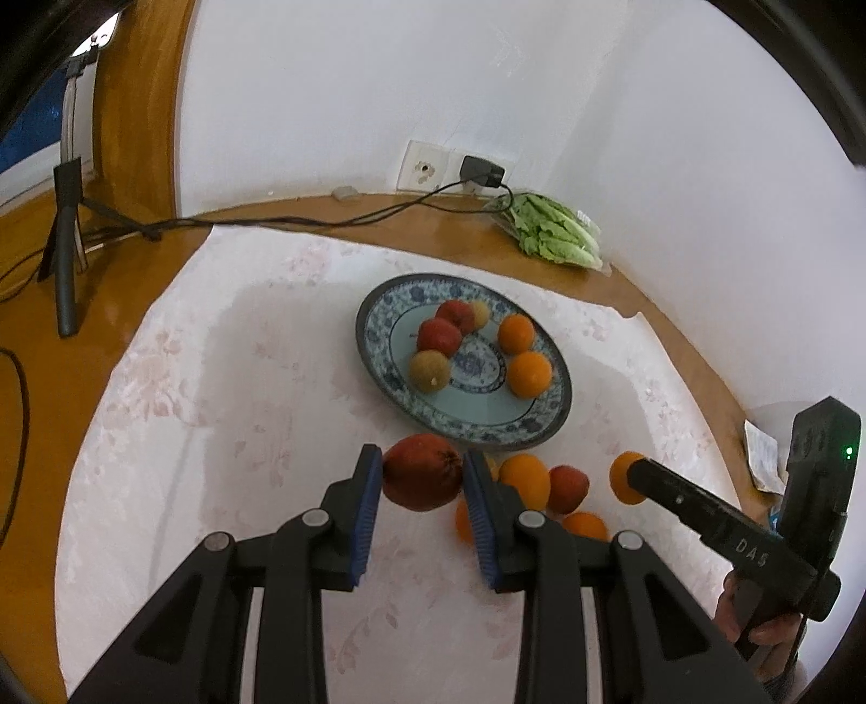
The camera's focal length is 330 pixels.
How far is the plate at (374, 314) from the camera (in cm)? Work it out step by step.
Physical span ≈ 17.2 cm
Edge pixels: (369, 293), (559, 429)
Apparent span = sqrt((559 - 369)^2 + (429 - 293)^2) = 234 px
Distance from the camera = focal length * physical span / apparent span = 330 * 17.2 / 234 = 24.3 cm
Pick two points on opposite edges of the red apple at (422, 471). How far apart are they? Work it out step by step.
Physical span ≈ 2.9 cm
Edge pixels: (422, 433), (422, 512)
Apparent span = 512 - 433 = 79 px
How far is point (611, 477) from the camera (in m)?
0.17
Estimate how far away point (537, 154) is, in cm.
57.7
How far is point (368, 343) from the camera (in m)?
0.22
